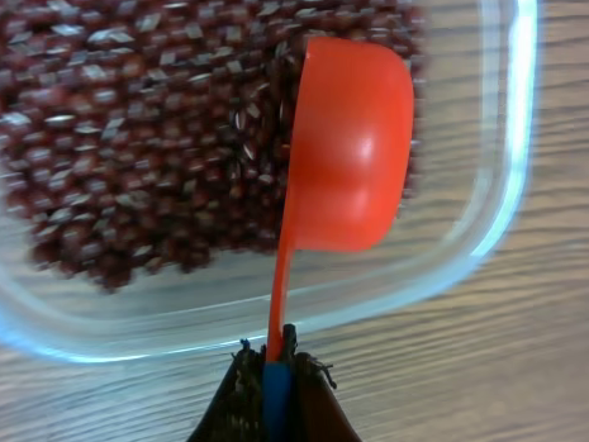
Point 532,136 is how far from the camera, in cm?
20.5cm
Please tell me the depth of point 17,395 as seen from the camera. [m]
0.179m
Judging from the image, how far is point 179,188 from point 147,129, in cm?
2.1cm
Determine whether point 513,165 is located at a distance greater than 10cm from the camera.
yes
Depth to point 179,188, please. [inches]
5.3in
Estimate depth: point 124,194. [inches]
5.0in
